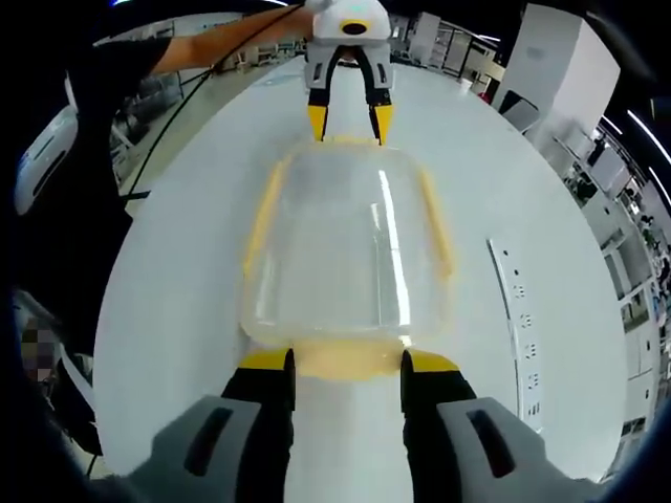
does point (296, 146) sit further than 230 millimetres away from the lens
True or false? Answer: true
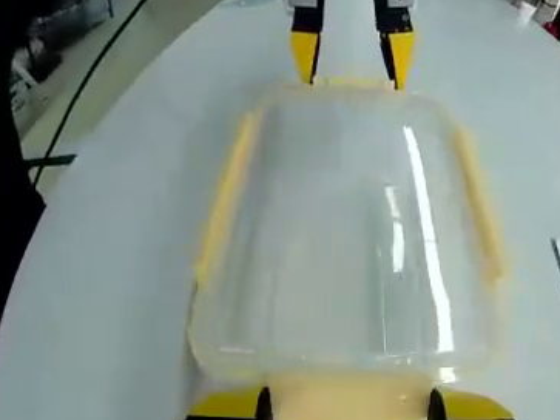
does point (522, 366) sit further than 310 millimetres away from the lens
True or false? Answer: false
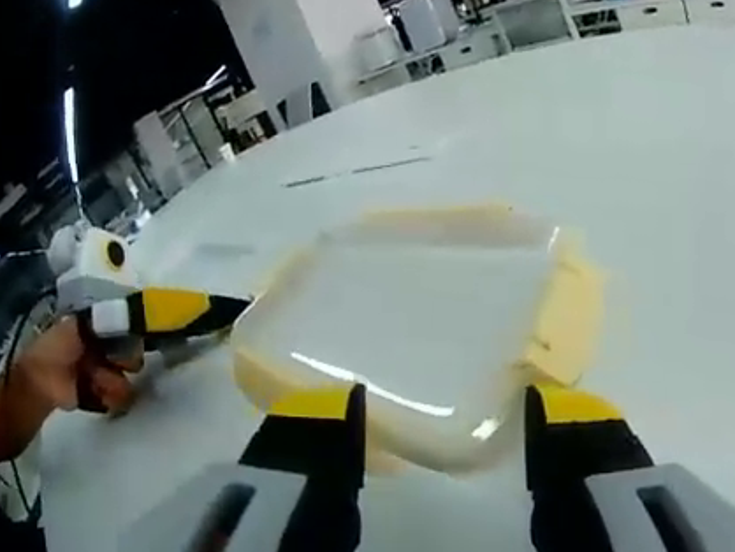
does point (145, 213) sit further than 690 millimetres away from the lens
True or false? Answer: true
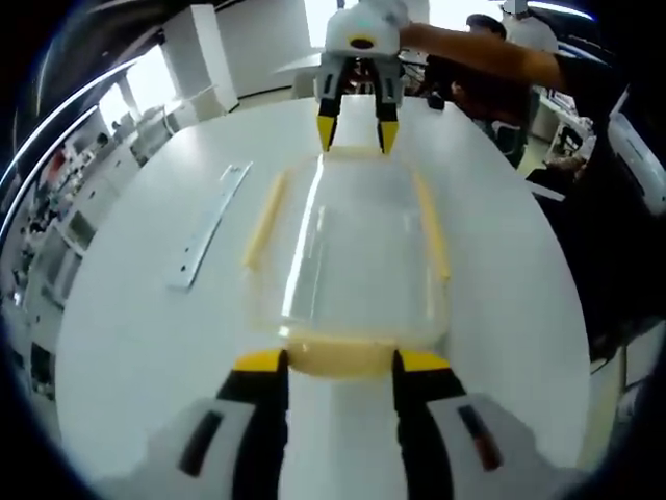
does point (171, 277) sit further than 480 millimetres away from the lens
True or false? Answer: false
